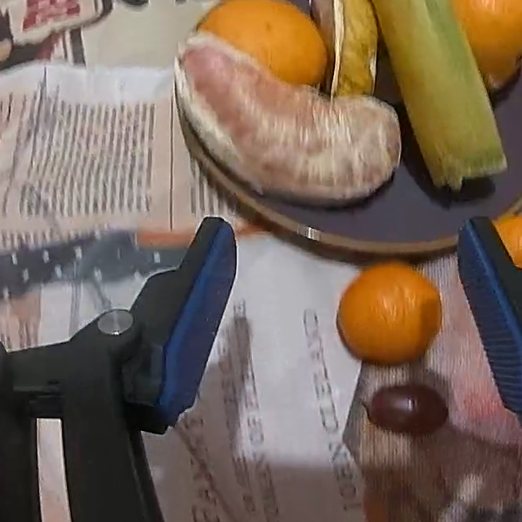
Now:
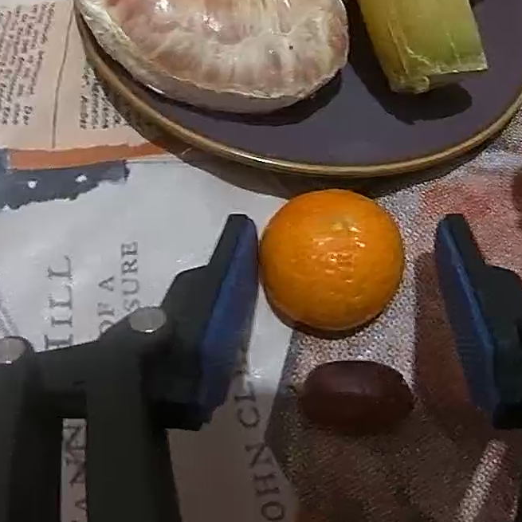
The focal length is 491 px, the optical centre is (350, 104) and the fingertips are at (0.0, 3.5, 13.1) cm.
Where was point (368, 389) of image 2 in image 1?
[415, 404]
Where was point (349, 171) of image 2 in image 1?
[404, 248]
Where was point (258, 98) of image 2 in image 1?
[336, 197]
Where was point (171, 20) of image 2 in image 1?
[271, 137]
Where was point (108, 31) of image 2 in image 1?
[220, 144]
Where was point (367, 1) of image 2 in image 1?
[416, 117]
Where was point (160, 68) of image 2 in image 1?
[263, 175]
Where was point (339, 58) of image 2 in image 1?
[394, 161]
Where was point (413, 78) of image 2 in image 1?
[450, 179]
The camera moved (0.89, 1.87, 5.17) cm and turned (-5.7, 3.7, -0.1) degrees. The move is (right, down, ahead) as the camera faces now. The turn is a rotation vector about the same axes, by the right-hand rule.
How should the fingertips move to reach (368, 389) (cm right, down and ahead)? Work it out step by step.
Same point in image 1: (415, 404)
Lens distortion: too large to triangulate
Depth by eye ≈ 10.3 cm
Right of the camera ≈ 0.4 cm
Down from the camera ≈ 6.8 cm
From the fingertips = (right, down, depth) − fingertips = (0.4, 6.8, 10.3) − (0.0, 3.5, 13.1) = (0.4, 3.3, -2.8) cm
Would the fingertips close on that exact spot? no
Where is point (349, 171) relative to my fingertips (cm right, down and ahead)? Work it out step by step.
Same point in image 1: (404, 248)
Lens distortion: too large to triangulate
Depth by eye ≈ 14.0 cm
Right of the camera = (x − centre x) × depth ÷ focal length = (349 − 350) × 14.0 ÷ 491 = 0.0 cm
Down from the camera = (y − centre y) × depth ÷ focal length = (171 − 104) × 14.0 ÷ 491 = 1.9 cm
From the fingertips = (right, down, depth) − fingertips = (0.0, 1.9, 14.0) − (0.0, 3.5, 13.1) = (0.0, -1.6, 0.9) cm
Would the fingertips close on that exact spot? maybe
